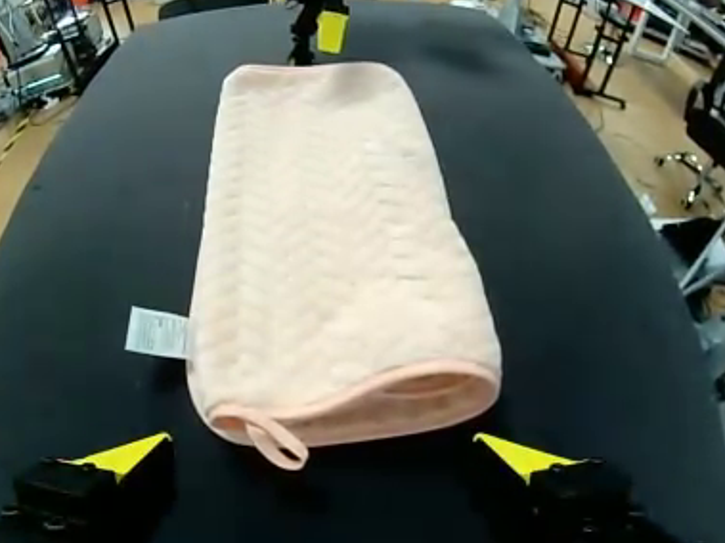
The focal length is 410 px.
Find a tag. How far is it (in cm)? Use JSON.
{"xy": [155, 333], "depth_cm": 24.1}
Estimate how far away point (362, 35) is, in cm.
49.5
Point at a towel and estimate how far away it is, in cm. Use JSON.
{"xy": [339, 236], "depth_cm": 25.7}
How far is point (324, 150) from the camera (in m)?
0.306
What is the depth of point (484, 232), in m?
0.303
